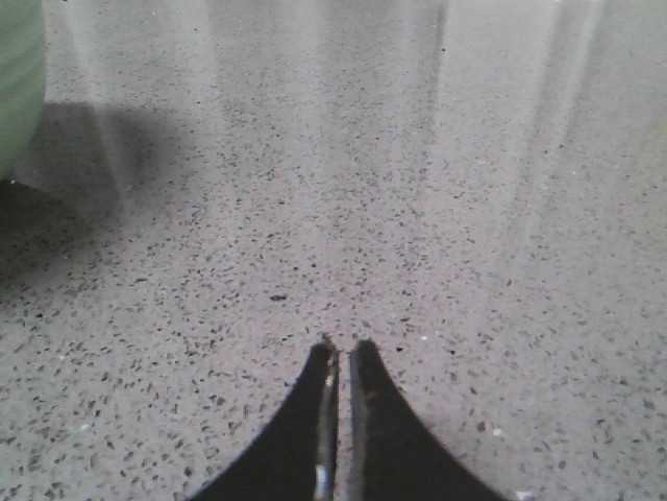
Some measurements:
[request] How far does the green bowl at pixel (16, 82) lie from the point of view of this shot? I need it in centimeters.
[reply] 19.2 cm
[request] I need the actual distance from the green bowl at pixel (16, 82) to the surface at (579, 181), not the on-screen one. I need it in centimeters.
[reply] 25.2 cm
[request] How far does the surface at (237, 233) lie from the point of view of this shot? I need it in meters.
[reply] 0.222 m
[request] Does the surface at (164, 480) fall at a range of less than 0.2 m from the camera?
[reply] yes
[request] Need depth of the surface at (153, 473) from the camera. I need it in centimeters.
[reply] 13.6 cm
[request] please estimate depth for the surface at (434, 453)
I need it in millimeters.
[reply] 72 mm
